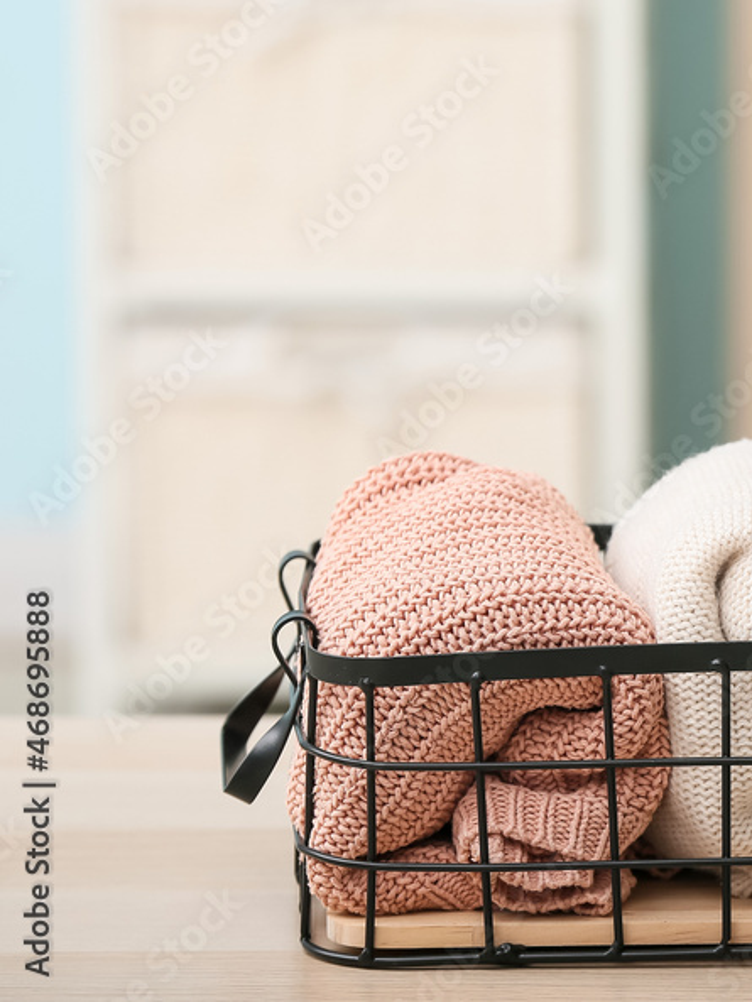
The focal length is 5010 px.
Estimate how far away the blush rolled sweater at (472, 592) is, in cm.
193.9
